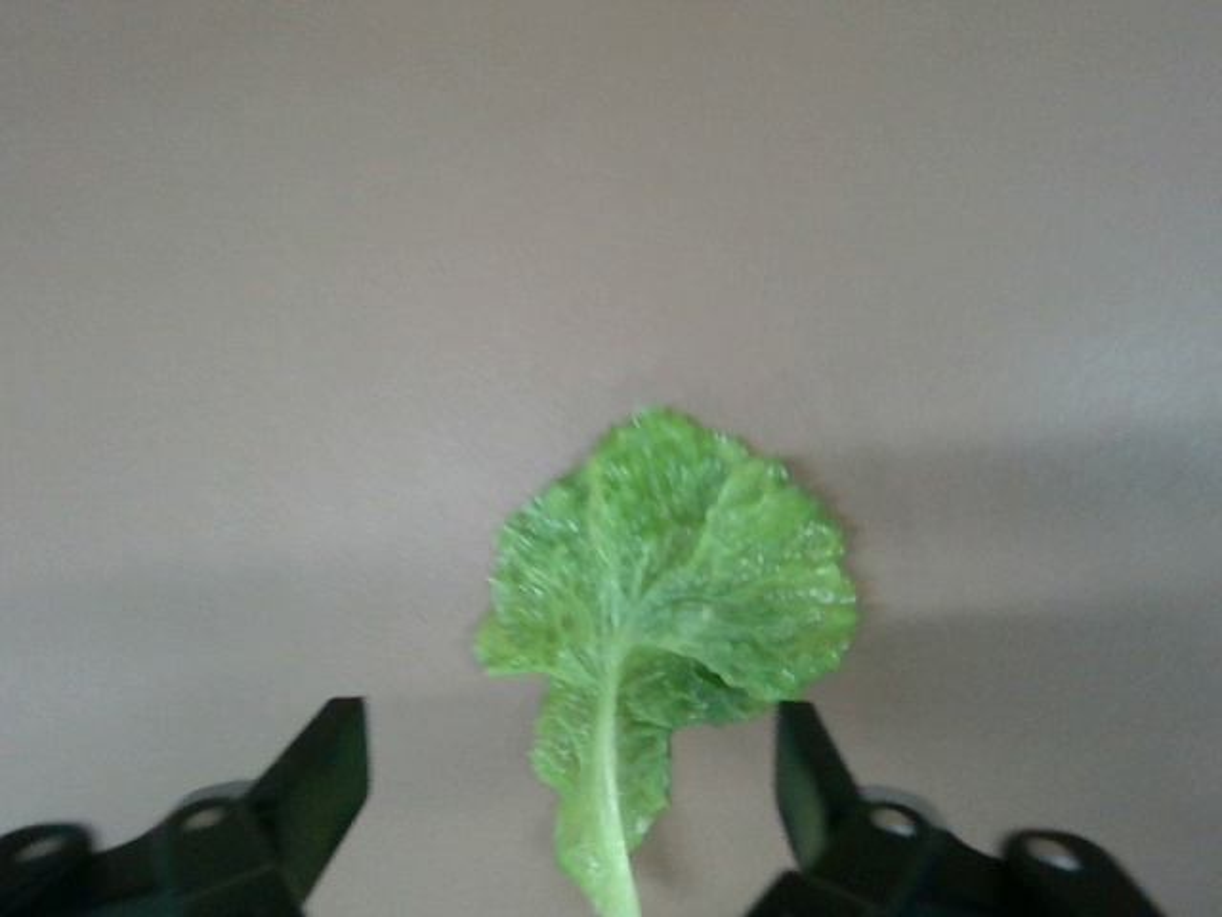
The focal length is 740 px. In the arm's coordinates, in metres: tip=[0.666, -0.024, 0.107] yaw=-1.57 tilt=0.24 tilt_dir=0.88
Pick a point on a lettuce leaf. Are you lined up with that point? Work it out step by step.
Lettuce leaf: at (673, 583)
Spot straight below the gripper: (637, 665)
Offset right in the image ≈ 0.013 m
Offset up in the image ≈ 0.028 m
Image right, in the arm's axes = (cos(yaw), sin(yaw)) = (cos(-1.57), sin(-1.57)) = (0.001, -1.000)
Image up, in the arm's axes = (-sin(yaw), cos(yaw)) = (1.000, 0.001)
Move = offset right * image right + offset up * image up = 0.013 * (0.001, -1.000) + 0.028 * (1.000, 0.001) = (0.028, -0.013) m
New position = tip + move = (0.666, -0.024) + (0.028, -0.013) = (0.694, -0.037) m
Length of the move = sqrt(0.028^2 + (-0.013)^2) = 0.031 m
Lined up (within 0.02 m)? 0.031 >= 0.02, so no
